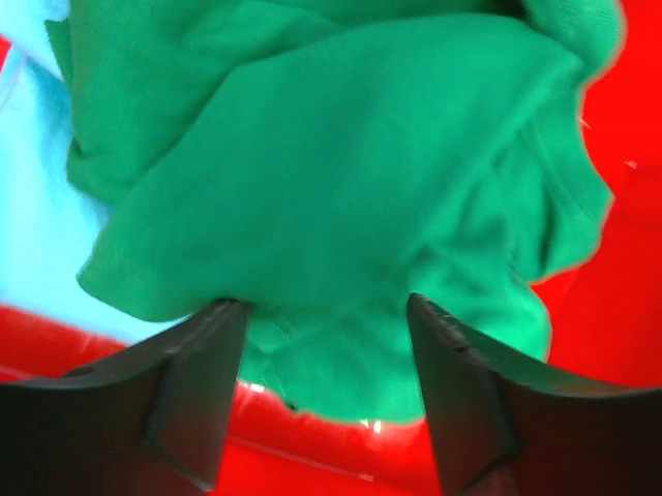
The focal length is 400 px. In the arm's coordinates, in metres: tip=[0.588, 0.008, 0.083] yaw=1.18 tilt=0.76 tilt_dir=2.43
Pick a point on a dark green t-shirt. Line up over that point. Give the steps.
Dark green t-shirt: at (331, 176)
Going straight down, the gripper lands at: (327, 304)
Gap right in the image ≈ -0.005 m
Gap up in the image ≈ 0.046 m
Image right, in the arm's axes = (cos(yaw), sin(yaw)) = (cos(1.18), sin(1.18)) = (0.381, 0.925)
Image up, in the arm's axes = (-sin(yaw), cos(yaw)) = (-0.925, 0.381)
Move = gap right × image right + gap up × image up = -0.005 × (0.381, 0.925) + 0.046 × (-0.925, 0.381) = (-0.044, 0.013) m
Goal = tip + move = (0.588, 0.008) + (-0.044, 0.013) = (0.544, 0.021) m
Length of the move = √((-0.044)² + 0.013²) = 0.046 m
Already lined up (within 0.02 m)? 0.046 ≥ 0.02, so no
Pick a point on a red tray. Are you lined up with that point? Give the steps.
Red tray: at (615, 299)
Going straight down, the gripper lands at: (327, 304)
Gap right in the image ≈ 0.183 m
Gap up in the image ≈ -0.018 m
Image right, in the arm's axes = (cos(yaw), sin(yaw)) = (cos(1.18), sin(1.18)) = (0.381, 0.925)
Image up, in the arm's axes = (-sin(yaw), cos(yaw)) = (-0.925, 0.381)
Move = gap right × image right + gap up × image up = 0.183 × (0.381, 0.925) + (-0.018) × (-0.925, 0.381) = (0.086, 0.162) m
Goal = tip + move = (0.588, 0.008) + (0.086, 0.162) = (0.674, 0.170) m
Length of the move = √(0.086² + 0.162²) = 0.183 m
Lined up (within 0.02 m)? 0.183 ≥ 0.02, so no
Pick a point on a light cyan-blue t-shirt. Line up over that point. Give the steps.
Light cyan-blue t-shirt: at (36, 216)
Going straight down, the gripper lands at: (327, 304)
Gap right in the image ≈ -0.104 m
Gap up in the image ≈ 0.030 m
Image right, in the arm's axes = (cos(yaw), sin(yaw)) = (cos(1.18), sin(1.18)) = (0.381, 0.925)
Image up, in the arm's axes = (-sin(yaw), cos(yaw)) = (-0.925, 0.381)
Move = gap right × image right + gap up × image up = -0.104 × (0.381, 0.925) + 0.030 × (-0.925, 0.381) = (-0.067, -0.085) m
Goal = tip + move = (0.588, 0.008) + (-0.067, -0.085) = (0.521, -0.077) m
Length of the move = √((-0.067)² + (-0.085)²) = 0.108 m
Already lined up (within 0.02 m)? 0.108 ≥ 0.02, so no
